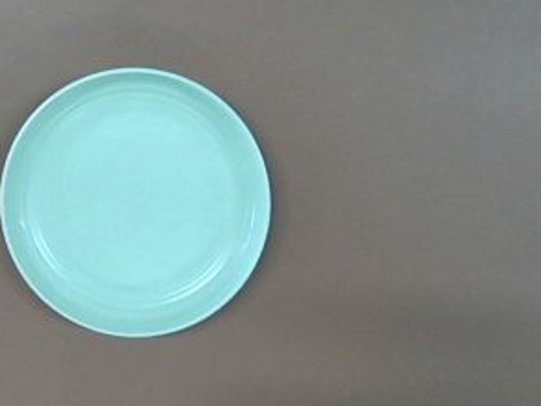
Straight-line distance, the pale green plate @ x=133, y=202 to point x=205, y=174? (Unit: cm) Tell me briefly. Around 5.8 cm, point to point.
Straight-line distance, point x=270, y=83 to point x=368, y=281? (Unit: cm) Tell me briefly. Around 17.0 cm, point to point.
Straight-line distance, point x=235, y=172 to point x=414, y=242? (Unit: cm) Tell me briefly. Around 15.1 cm, point to point.
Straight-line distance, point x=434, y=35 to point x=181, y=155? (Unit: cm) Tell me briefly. Around 20.1 cm, point to point.
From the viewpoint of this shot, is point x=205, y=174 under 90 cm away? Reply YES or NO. YES
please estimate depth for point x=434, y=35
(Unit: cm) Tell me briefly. The camera is 55.6 cm from point x=434, y=35.
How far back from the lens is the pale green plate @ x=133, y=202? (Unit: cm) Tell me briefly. It's roughly 53.8 cm from the lens.
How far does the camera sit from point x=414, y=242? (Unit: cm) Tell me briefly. I'd say 57.5 cm.
